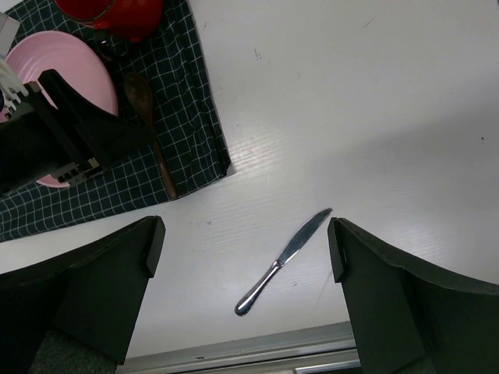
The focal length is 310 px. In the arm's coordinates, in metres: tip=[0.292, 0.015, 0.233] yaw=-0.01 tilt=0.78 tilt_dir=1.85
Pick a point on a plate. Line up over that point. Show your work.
Plate: pixel (59, 51)
Where the gripper would land: (302, 177)
Error right in the picture: about -0.317 m
Error up in the picture: about 0.159 m
Picture right, in the arm's axes = (cos(yaw), sin(yaw)) = (cos(-0.01), sin(-0.01)) = (1.000, -0.010)
Picture up, in the arm's axes = (-sin(yaw), cos(yaw)) = (0.010, 1.000)
Move = error right * picture right + error up * picture up = -0.317 * (1.000, -0.010) + 0.159 * (0.010, 1.000) = (-0.315, 0.162) m
Target = tip + move = (0.292, 0.015) + (-0.315, 0.162) = (-0.023, 0.177) m
Distance to move = sqrt((-0.315)^2 + 0.162^2) = 0.354 m
Lined up to begin with (within 0.02 m)? 0.354 >= 0.02, so no
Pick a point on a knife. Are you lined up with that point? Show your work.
Knife: pixel (306, 231)
Where the gripper would land: (302, 177)
Error right in the picture: about 0.007 m
Error up in the picture: about -0.065 m
Picture right, in the arm's axes = (cos(yaw), sin(yaw)) = (cos(-0.01), sin(-0.01)) = (1.000, -0.010)
Picture up, in the arm's axes = (-sin(yaw), cos(yaw)) = (0.010, 1.000)
Move = error right * picture right + error up * picture up = 0.007 * (1.000, -0.010) + (-0.065) * (0.010, 1.000) = (0.006, -0.065) m
Target = tip + move = (0.292, 0.015) + (0.006, -0.065) = (0.298, -0.050) m
Distance to move = sqrt(0.006^2 + (-0.065)^2) = 0.065 m
Lined up (within 0.02 m)? 0.065 >= 0.02, so no
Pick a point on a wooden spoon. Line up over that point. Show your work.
Wooden spoon: pixel (137, 89)
Where the gripper would land: (302, 177)
Error right in the picture: about -0.197 m
Error up in the picture: about 0.104 m
Picture right, in the arm's axes = (cos(yaw), sin(yaw)) = (cos(-0.01), sin(-0.01)) = (1.000, -0.010)
Picture up, in the arm's axes = (-sin(yaw), cos(yaw)) = (0.010, 1.000)
Move = error right * picture right + error up * picture up = -0.197 * (1.000, -0.010) + 0.104 * (0.010, 1.000) = (-0.196, 0.106) m
Target = tip + move = (0.292, 0.015) + (-0.196, 0.106) = (0.096, 0.121) m
Distance to move = sqrt((-0.196)^2 + 0.106^2) = 0.223 m
Lined up to begin with (within 0.02 m)? 0.223 >= 0.02, so no
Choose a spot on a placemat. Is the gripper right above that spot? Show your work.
Placemat: pixel (168, 60)
Where the gripper would land: (302, 177)
Error right in the picture: about -0.162 m
Error up in the picture: about 0.138 m
Picture right, in the arm's axes = (cos(yaw), sin(yaw)) = (cos(-0.01), sin(-0.01)) = (1.000, -0.010)
Picture up, in the arm's axes = (-sin(yaw), cos(yaw)) = (0.010, 1.000)
Move = error right * picture right + error up * picture up = -0.162 * (1.000, -0.010) + 0.138 * (0.010, 1.000) = (-0.161, 0.140) m
Target = tip + move = (0.292, 0.015) + (-0.161, 0.140) = (0.131, 0.155) m
Distance to move = sqrt((-0.161)^2 + 0.140^2) = 0.213 m
Lined up (within 0.02 m)? 0.213 >= 0.02, so no
